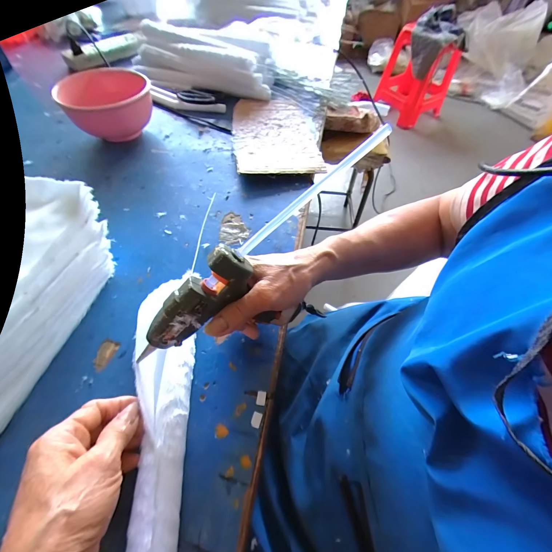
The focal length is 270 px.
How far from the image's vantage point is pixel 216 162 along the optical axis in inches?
18.26

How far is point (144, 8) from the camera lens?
856 mm

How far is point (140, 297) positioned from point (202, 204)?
0.561 ft

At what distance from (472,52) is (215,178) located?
2.297 meters

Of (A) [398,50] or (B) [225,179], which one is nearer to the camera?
(B) [225,179]

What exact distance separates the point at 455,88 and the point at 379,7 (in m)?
0.722

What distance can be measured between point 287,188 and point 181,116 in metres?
0.309

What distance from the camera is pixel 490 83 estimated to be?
1.790 metres

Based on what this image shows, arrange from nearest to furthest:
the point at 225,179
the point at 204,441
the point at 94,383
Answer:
1. the point at 204,441
2. the point at 94,383
3. the point at 225,179

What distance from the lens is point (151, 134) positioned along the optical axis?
516mm

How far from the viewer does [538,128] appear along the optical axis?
1.605 metres

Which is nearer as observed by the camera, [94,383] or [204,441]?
[204,441]

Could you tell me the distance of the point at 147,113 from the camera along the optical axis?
0.483m

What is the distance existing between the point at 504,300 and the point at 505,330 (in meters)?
0.037

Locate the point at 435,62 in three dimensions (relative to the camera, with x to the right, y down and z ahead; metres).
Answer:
(0.841, -1.127, 1.411)

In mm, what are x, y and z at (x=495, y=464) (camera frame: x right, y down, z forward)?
(106, 91, 129)

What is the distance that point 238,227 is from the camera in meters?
0.380

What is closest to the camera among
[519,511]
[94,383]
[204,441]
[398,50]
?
[519,511]

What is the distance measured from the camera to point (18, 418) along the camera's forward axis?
0.242 meters

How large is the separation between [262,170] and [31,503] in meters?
0.423

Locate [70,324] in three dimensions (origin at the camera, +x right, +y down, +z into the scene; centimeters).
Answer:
(-21.9, 5.2, 28.5)

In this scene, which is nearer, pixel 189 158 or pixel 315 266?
pixel 315 266

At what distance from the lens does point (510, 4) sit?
167.4cm
